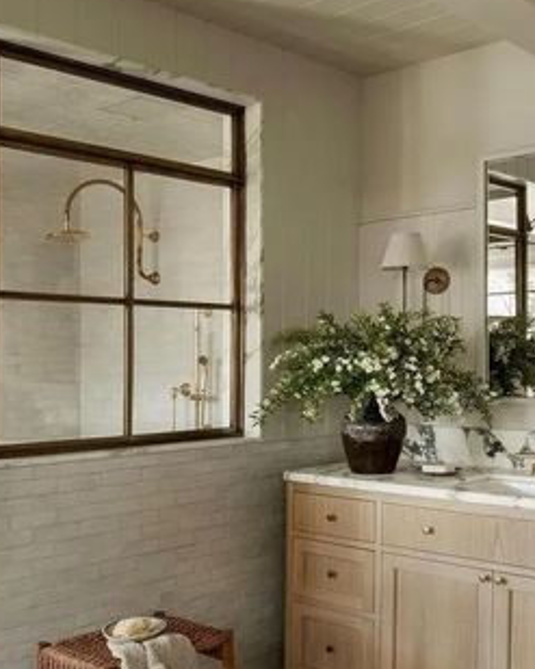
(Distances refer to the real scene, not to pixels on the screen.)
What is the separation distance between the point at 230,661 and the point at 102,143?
6.13 ft

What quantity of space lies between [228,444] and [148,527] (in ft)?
1.54

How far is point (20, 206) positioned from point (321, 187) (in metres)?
1.23

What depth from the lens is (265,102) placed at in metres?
3.79

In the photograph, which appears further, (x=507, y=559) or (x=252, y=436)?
(x=252, y=436)

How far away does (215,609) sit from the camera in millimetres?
3554

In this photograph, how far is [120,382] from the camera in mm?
3591

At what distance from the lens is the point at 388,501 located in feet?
10.9

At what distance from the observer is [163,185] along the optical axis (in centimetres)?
364

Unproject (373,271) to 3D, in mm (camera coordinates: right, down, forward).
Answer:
(463, -272, 4138)

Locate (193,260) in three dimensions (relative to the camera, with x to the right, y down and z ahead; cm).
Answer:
(-29, -29, 382)

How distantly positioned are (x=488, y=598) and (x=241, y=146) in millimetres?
1979

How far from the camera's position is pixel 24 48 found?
3.13 metres

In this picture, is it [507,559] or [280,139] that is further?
[280,139]

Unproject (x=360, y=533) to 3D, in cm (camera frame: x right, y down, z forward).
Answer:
(33, 72, 338)

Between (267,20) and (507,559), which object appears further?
(267,20)

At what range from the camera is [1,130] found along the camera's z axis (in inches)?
120

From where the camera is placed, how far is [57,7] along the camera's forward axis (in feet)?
10.2

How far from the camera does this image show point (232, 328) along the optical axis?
3796 mm

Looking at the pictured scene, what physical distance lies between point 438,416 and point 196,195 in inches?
51.4

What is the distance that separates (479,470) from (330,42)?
178 centimetres
